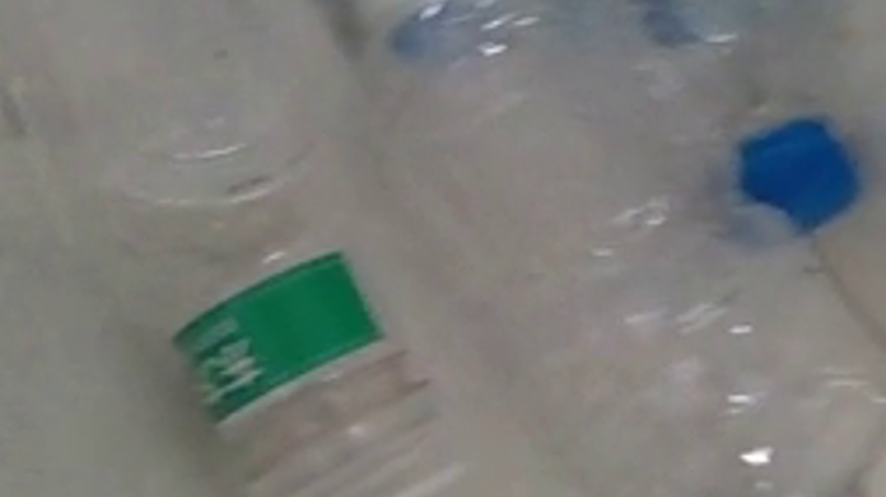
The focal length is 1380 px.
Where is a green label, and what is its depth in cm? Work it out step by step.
Pixel: (309, 316)
Endpoints: (197, 375), (359, 291)
Apparent size = √((359 - 197)² + (375 - 291)²) = 182 px
True size ≈ 3.3 cm
Distance from the camera = focal length · true size / apparent size = 1380 · 3.3 / 182 = 25.0 cm
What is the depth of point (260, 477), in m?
0.251
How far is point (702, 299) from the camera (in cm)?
26.3
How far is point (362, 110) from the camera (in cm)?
30.3
